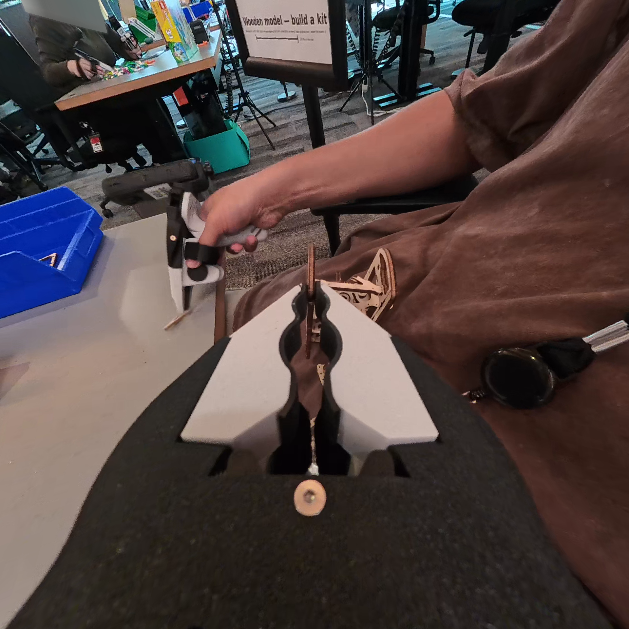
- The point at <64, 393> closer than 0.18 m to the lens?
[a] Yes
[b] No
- b
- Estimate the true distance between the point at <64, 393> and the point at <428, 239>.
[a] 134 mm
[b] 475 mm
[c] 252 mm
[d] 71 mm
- b
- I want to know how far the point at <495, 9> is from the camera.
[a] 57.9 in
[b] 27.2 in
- a
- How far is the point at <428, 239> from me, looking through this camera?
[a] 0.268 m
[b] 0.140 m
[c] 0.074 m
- a
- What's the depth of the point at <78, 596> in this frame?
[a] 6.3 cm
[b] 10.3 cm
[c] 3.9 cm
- c
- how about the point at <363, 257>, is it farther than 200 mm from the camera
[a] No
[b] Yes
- b
